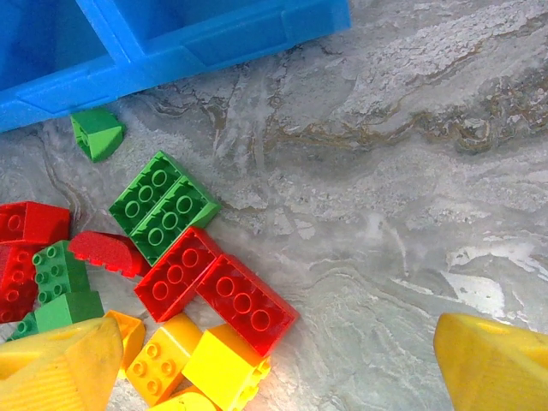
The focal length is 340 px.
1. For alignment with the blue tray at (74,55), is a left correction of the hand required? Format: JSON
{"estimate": true}
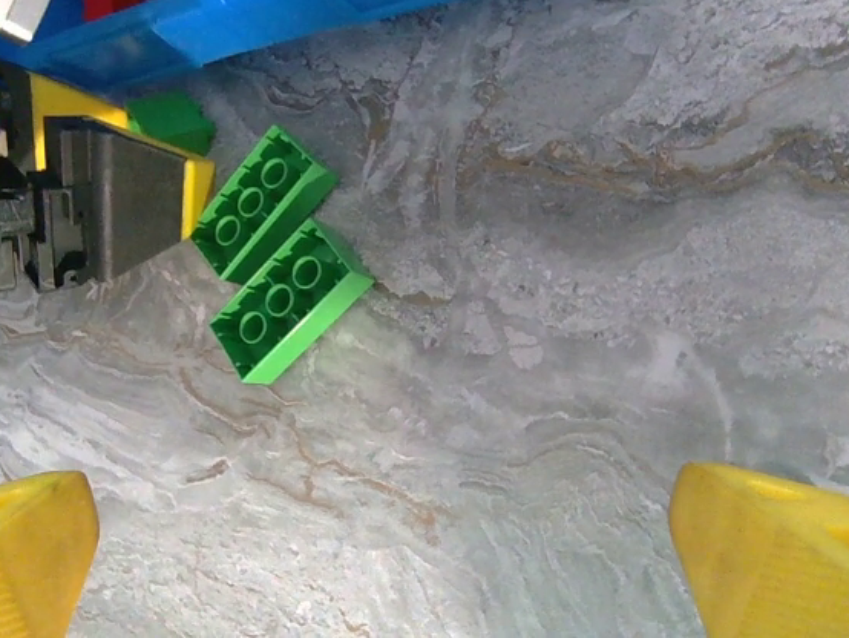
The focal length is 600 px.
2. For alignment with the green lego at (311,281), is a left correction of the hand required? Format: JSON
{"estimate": true}
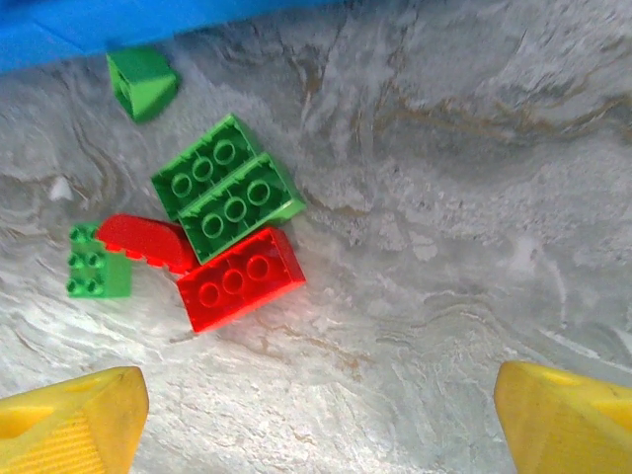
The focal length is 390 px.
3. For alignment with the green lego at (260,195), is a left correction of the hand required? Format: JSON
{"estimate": true}
